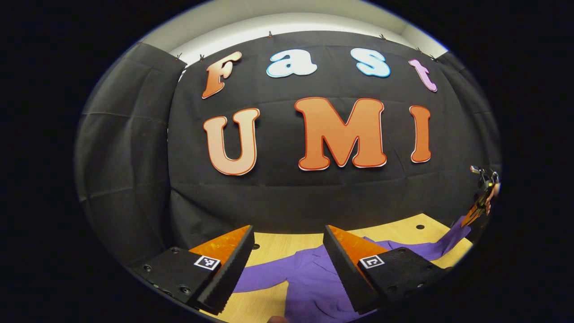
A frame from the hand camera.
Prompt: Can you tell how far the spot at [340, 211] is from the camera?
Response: About 632 millimetres.

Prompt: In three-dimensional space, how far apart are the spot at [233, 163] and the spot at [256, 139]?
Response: About 179 millimetres.

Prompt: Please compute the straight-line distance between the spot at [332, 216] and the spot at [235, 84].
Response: About 922 millimetres.

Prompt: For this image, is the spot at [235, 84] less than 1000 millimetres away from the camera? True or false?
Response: True.

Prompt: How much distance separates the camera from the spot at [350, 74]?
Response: About 493 millimetres.

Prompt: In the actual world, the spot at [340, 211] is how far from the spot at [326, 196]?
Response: About 124 millimetres.

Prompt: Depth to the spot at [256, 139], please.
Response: About 631 millimetres.

